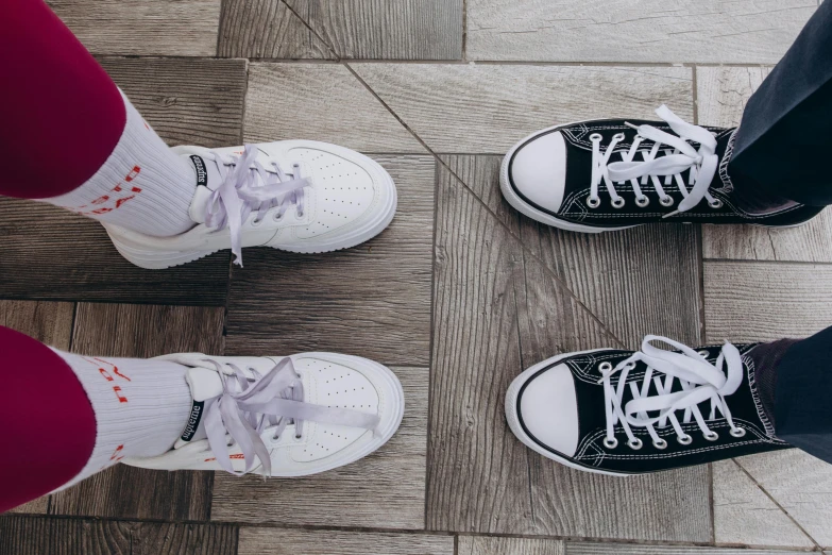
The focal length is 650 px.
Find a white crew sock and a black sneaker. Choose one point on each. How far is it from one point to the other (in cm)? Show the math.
White crew sock: at (138, 184), depth ~ 48.3 cm
Black sneaker: at (630, 177), depth ~ 60.9 cm
Offset in the image plane ~ 41.0 cm
Depth offset = 60.9 - 48.3 = 12.6 cm
Straight-line distance = sqrt(offset in the image plane**2 + depth offset**2) = sqrt(41.0**2 + 12.6**2) = 42.9 cm
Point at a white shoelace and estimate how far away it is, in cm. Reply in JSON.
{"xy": [265, 413], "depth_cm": 56.0}
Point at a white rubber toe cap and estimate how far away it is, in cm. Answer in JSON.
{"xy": [541, 170], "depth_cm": 61.9}
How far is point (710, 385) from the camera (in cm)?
57.8
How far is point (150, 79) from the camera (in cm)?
67.5
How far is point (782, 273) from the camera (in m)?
0.636
